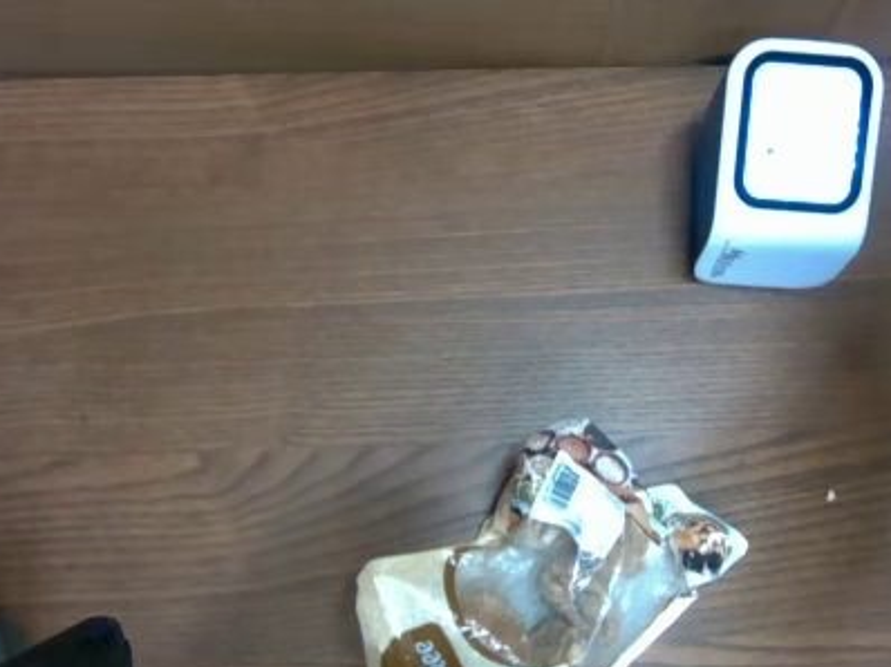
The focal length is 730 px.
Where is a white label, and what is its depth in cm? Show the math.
Position in the image: (574, 504)
Edges: (544, 482), (619, 531)
Span in the image = √((619 − 544)² + (531 − 482)²) = 90 px
Physical span ≈ 4.9 cm
Distance from the camera = focal length × physical span / span in the image = 730 × 4.9 / 90 = 39.7 cm
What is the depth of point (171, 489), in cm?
42.6
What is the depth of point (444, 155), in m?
0.475
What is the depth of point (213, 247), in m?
0.457
